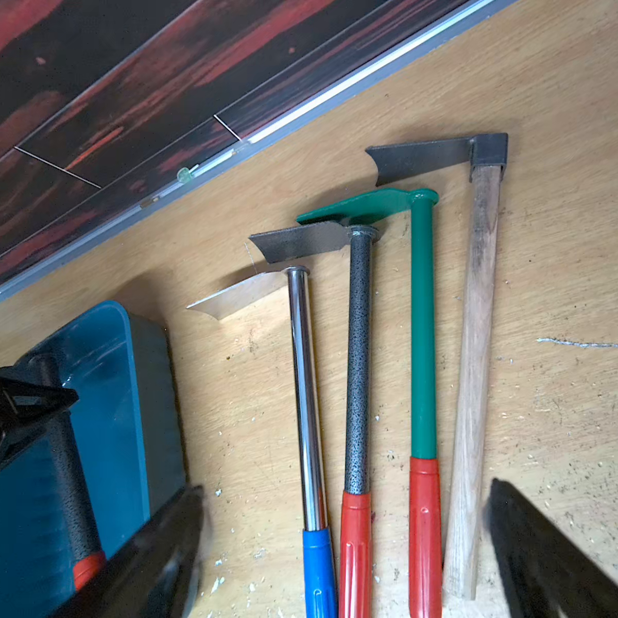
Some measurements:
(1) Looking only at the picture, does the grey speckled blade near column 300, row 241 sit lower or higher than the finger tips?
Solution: higher
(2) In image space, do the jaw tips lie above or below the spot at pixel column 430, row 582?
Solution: above
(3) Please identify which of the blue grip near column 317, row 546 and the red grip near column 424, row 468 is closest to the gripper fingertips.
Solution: the red grip
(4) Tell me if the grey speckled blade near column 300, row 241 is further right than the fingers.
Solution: no
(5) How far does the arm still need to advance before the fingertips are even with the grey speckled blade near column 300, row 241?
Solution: 28.6 cm
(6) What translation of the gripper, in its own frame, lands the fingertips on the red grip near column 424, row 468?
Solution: right: 7.1 cm, down: 15.0 cm and forward: 13.6 cm
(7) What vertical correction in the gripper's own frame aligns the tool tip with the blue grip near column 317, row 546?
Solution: down: 22.5 cm
